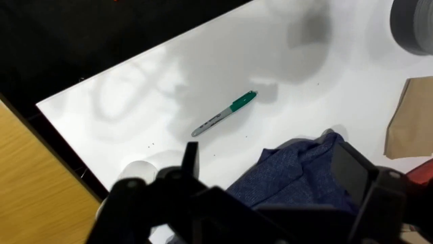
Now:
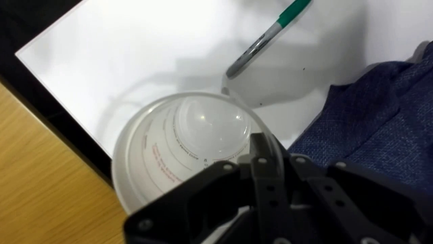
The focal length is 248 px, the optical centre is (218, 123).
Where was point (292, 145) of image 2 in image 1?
[233, 185]
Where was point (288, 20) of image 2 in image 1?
[237, 107]
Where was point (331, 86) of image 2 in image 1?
[264, 149]
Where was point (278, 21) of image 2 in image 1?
[230, 107]
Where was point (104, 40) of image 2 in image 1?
[105, 102]
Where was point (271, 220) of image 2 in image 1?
on the gripper
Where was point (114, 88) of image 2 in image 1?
[108, 134]
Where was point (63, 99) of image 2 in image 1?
[68, 137]
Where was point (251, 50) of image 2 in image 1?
[210, 123]
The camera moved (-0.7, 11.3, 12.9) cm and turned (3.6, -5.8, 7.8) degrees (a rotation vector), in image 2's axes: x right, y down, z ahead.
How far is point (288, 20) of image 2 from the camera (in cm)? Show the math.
Same point in image 1: (237, 107)
Lens distortion: small
Without the rotation = (237, 107) rotated by (-3.6, 5.8, -7.8) degrees = (261, 118)
Parallax in y = 118 - 20 = 98 px
Pixels from centre = 118 - 123 = -5 px
Depth = (focal length * move down - pixels from centre * move ahead) / parallax = (248 * 11.3 - (-5) * 12.9) / 98 = (2802.4 - (-64.5)) / 98 = 2866.9 / 98 = 29.3 cm
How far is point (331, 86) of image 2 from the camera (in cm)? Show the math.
Same point in image 1: (264, 149)
Lens distortion: small
Without the rotation = (264, 149) rotated by (-3.6, 5.8, -7.8) degrees = (295, 157)
Parallax in y = 157 - 86 = 71 px
Pixels from centre = 157 - 123 = 34 px
Depth = (focal length * move down - pixels from centre * move ahead) / parallax = (248 * 11.3 - 34 * 12.9) / 71 = (2802.4 - 438.6) / 71 = 2363.8 / 71 = 33.3 cm
